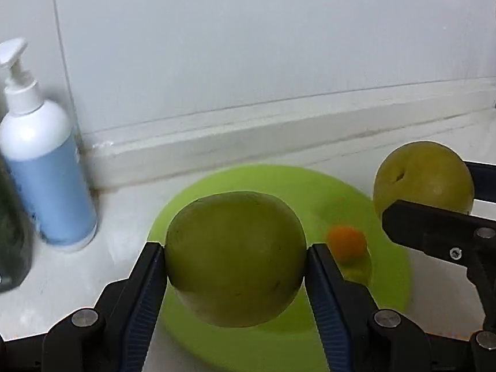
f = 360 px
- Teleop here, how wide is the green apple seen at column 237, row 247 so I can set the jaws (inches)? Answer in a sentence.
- Width-wise, the green apple seen at column 237, row 247 comes in at 1.8 in.
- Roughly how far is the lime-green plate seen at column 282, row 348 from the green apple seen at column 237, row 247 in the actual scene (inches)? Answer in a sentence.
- The vector from the lime-green plate seen at column 282, row 348 to the green apple seen at column 237, row 247 has a length of 6.4 in.
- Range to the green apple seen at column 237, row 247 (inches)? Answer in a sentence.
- Looking through the camera, the green apple seen at column 237, row 247 is about 4.0 in away.
